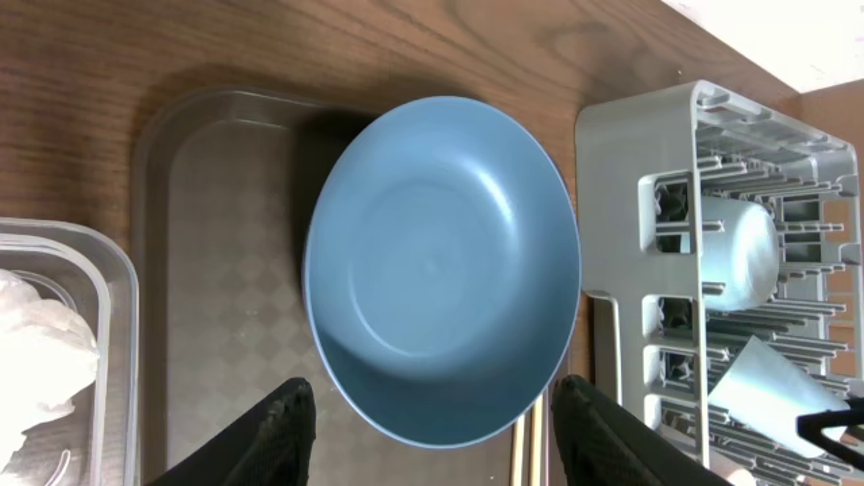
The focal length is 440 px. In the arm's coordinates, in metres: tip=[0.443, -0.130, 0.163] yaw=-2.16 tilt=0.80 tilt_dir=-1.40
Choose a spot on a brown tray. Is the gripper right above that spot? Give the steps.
Brown tray: at (240, 147)
Spot straight below the gripper: (243, 321)
Error right in the picture ~ -0.004 m
Error up in the picture ~ 0.091 m
Picture right, in the arm's axes = (cos(yaw), sin(yaw)) = (cos(-2.16), sin(-2.16)) = (-0.556, -0.831)
Picture up, in the arm's axes = (-sin(yaw), cos(yaw)) = (0.831, -0.556)
Move = error right * picture right + error up * picture up = -0.004 * (-0.556, -0.831) + 0.091 * (0.831, -0.556) = (0.078, -0.047) m
Target = tip + move = (0.443, -0.130) + (0.078, -0.047) = (0.521, -0.177) m
Distance to move = sqrt(0.078**2 + (-0.047)**2) = 0.091 m
Lined up (within 0.02 m)? 0.091 >= 0.02, so no
